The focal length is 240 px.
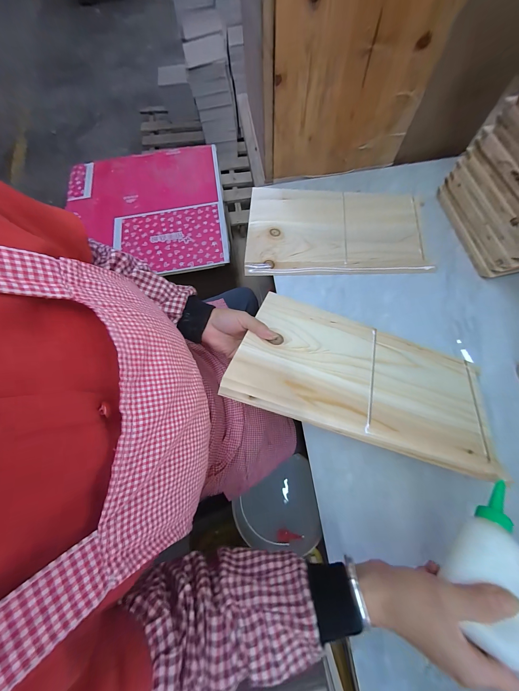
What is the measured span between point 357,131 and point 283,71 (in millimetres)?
190

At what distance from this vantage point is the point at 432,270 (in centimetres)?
47.8

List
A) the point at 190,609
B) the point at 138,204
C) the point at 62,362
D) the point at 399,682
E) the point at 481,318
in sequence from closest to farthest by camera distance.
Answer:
the point at 62,362
the point at 190,609
the point at 399,682
the point at 481,318
the point at 138,204

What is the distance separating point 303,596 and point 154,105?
2524 mm

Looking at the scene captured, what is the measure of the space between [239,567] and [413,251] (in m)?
0.59

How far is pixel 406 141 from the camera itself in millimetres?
561

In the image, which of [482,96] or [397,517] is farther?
[482,96]

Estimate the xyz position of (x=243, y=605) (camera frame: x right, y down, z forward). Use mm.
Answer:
(-17, 265, 248)

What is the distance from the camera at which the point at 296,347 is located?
0.38m

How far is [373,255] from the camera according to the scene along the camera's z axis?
1.591 ft

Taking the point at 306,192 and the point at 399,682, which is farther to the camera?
the point at 306,192

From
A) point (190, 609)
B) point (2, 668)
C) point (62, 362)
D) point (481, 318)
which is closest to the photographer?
point (2, 668)

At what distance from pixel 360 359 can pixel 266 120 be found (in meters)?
0.50

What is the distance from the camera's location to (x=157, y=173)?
104.4 centimetres

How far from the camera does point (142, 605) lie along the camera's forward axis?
0.750 feet

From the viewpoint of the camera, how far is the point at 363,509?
0.36 metres

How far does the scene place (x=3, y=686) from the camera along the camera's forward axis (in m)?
0.10

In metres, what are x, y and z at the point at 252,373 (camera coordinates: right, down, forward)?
(-0.009, 0.040, 0.345)

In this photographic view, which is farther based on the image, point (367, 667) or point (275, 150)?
point (275, 150)

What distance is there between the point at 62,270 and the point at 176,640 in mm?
324

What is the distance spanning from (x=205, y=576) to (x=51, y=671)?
0.17 m

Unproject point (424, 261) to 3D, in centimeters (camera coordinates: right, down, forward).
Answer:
(32.1, -16.3, 47.4)

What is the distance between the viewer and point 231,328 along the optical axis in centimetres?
39.2
